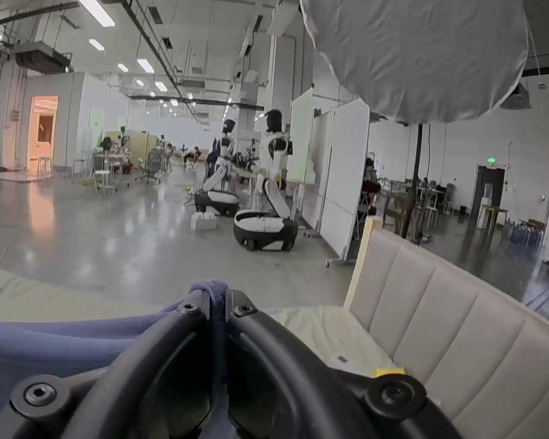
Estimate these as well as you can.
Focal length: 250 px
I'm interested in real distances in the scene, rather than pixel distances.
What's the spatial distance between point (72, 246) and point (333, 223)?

about 9.6 ft

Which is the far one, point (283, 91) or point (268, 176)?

point (283, 91)

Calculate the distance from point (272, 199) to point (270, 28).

about 11.0 ft

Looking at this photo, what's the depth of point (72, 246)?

about 6.2 ft

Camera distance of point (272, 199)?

about 9.0 ft

